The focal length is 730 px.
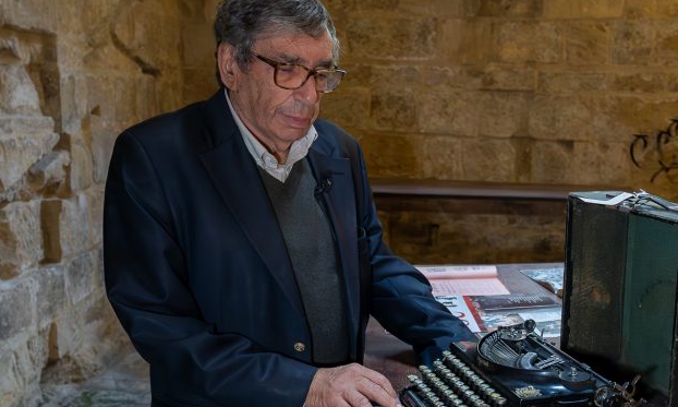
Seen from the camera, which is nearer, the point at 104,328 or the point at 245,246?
the point at 245,246

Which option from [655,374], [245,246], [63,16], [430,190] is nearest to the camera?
[655,374]

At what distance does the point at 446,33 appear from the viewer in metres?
4.53

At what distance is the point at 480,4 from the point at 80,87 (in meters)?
2.42

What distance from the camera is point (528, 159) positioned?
4554 mm

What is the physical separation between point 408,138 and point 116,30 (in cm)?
188

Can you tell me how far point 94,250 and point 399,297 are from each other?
91.9 inches

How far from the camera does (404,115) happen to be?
4.65 m

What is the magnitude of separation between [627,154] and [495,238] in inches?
37.1

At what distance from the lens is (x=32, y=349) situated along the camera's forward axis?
2999 millimetres

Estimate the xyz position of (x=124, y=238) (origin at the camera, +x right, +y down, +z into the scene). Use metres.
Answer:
(-0.42, 0.07, 1.41)

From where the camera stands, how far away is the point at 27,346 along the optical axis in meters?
2.96

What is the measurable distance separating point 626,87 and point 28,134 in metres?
3.32

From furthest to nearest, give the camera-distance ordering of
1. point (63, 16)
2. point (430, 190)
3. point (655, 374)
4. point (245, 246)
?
point (430, 190) > point (63, 16) > point (245, 246) > point (655, 374)

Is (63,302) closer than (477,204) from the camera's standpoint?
Yes

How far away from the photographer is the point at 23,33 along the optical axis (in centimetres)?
297

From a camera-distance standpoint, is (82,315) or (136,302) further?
(82,315)

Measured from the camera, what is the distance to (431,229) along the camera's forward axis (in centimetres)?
468

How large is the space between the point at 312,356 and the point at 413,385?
272 millimetres

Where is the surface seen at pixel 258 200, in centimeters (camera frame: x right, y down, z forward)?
(-16, -1, 149)

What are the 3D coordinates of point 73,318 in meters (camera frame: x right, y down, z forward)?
(-1.23, 0.53, 3.35)

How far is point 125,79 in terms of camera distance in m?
3.94

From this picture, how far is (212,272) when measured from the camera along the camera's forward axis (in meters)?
1.44
